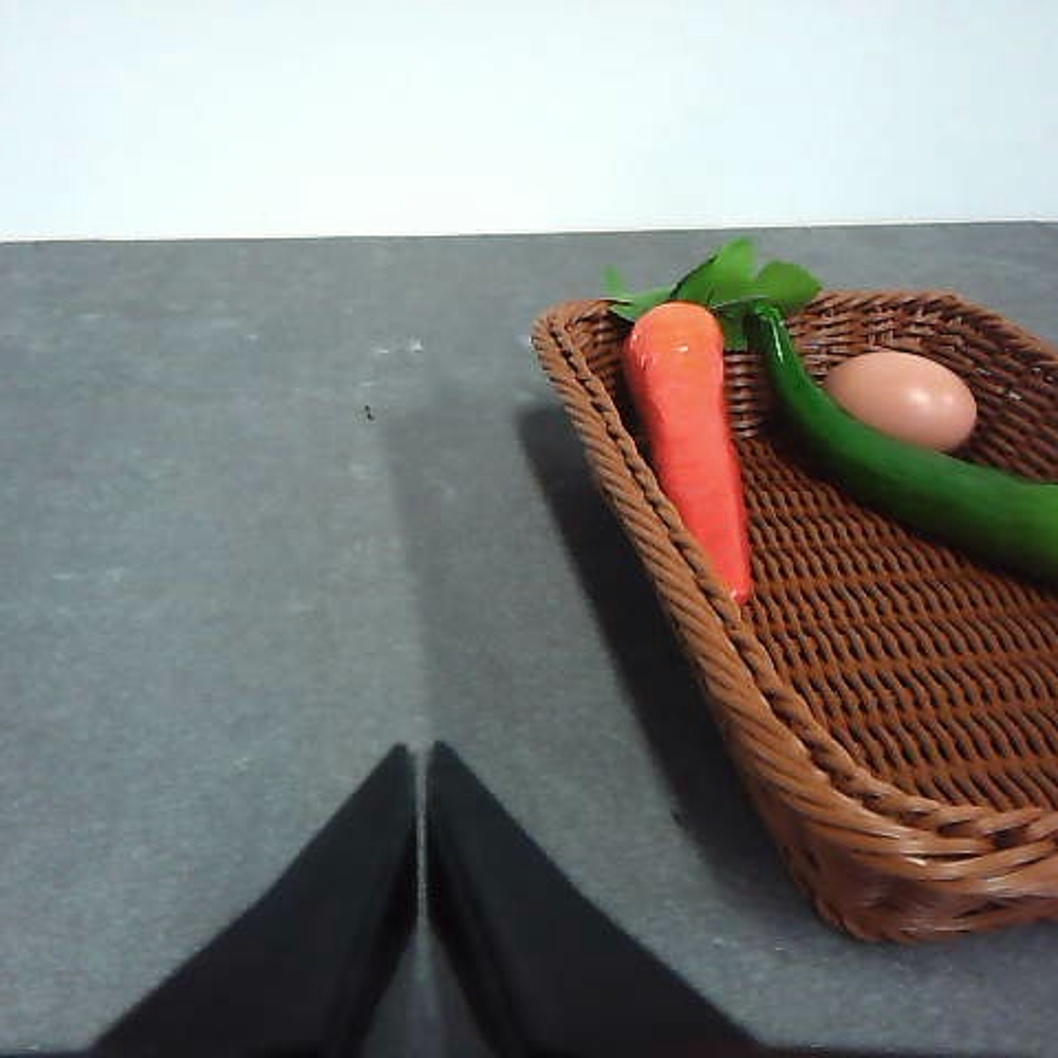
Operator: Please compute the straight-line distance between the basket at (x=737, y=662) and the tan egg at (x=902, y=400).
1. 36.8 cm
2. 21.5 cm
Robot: 2.
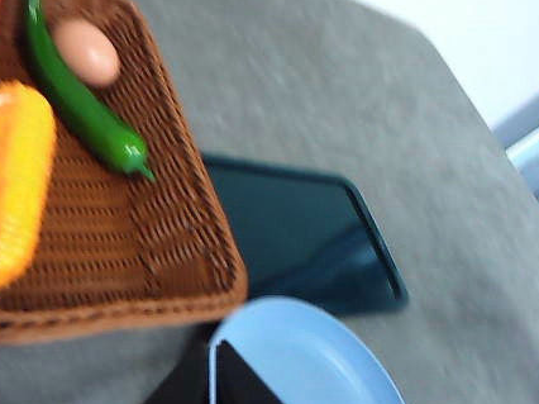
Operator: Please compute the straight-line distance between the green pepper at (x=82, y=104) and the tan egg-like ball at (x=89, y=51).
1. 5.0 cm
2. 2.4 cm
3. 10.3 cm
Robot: 1.
